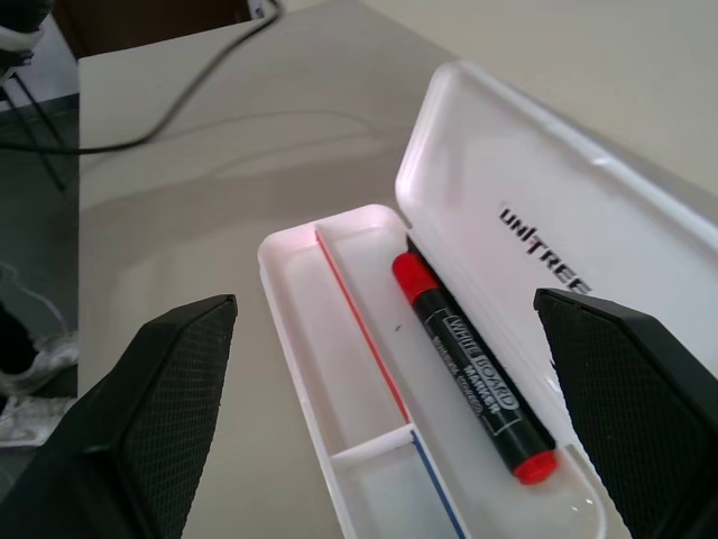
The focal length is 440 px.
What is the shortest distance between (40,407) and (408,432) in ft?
3.08

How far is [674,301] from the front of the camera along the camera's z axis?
0.444ft

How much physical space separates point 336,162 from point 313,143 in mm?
36

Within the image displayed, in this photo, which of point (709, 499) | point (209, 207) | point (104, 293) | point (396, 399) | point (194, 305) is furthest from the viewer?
point (209, 207)

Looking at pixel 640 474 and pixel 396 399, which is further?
pixel 396 399

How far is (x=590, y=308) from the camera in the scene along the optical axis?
8.3 cm

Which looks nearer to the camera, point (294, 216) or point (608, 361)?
point (608, 361)

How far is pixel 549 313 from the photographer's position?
98 millimetres

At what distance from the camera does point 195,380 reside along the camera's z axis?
77 millimetres

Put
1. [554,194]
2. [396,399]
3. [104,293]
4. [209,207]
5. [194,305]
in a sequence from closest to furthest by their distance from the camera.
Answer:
[194,305] → [554,194] → [396,399] → [104,293] → [209,207]

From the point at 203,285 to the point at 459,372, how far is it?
0.515ft

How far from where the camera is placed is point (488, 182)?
0.668 feet

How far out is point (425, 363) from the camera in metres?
0.22

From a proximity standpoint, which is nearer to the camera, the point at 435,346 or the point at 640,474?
the point at 640,474

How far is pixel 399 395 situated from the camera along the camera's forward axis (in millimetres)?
203

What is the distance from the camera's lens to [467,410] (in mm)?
201

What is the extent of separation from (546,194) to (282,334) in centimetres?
13.8

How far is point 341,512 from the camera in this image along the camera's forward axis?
178 millimetres

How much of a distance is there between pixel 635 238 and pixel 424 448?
0.369 ft

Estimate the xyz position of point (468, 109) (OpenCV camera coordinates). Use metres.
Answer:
(0.055, -0.074, 0.207)

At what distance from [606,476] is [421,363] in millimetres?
144

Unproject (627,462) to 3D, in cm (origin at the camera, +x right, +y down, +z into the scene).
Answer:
(4.4, 3.1, 7.0)

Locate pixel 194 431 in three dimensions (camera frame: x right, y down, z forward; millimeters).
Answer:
(-27, 28, 75)
